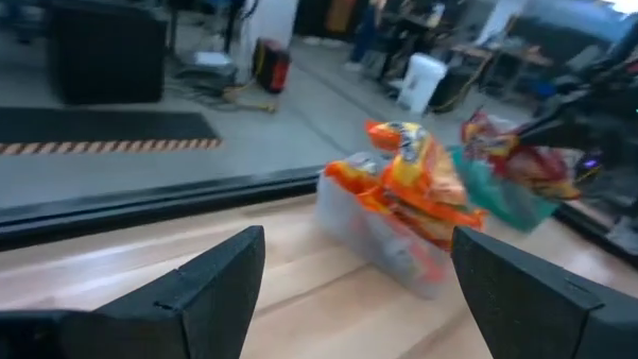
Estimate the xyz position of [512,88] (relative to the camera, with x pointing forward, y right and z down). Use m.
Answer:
(4.984, 2.864, -1.345)

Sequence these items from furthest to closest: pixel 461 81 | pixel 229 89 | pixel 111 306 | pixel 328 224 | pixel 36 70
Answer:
pixel 461 81 > pixel 229 89 > pixel 36 70 > pixel 328 224 > pixel 111 306

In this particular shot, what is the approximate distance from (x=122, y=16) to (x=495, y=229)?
2280 millimetres

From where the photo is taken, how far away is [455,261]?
10.3 centimetres

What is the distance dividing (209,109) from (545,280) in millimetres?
2692

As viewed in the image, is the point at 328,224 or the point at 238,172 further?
the point at 238,172

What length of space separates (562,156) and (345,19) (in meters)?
5.56

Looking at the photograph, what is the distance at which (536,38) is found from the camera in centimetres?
460.8

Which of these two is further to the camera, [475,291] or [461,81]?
[461,81]

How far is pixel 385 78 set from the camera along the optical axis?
181.12 inches

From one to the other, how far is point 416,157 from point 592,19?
18.439 ft

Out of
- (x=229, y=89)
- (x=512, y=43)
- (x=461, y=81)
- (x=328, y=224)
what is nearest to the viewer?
(x=328, y=224)

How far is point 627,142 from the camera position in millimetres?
367

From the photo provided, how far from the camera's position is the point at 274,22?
410.4cm

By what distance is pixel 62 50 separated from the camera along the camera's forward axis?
1.90 metres

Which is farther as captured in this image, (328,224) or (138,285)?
(328,224)

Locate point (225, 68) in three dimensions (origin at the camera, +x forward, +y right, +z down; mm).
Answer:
(3105, -836, -995)

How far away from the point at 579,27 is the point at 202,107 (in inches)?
191.25

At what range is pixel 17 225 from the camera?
0.29 metres

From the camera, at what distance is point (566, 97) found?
1.524 feet

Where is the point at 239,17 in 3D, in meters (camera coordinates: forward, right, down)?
(3.264, -0.751, -1.532)

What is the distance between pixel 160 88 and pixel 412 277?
2447mm

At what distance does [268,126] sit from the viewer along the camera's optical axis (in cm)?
260.3
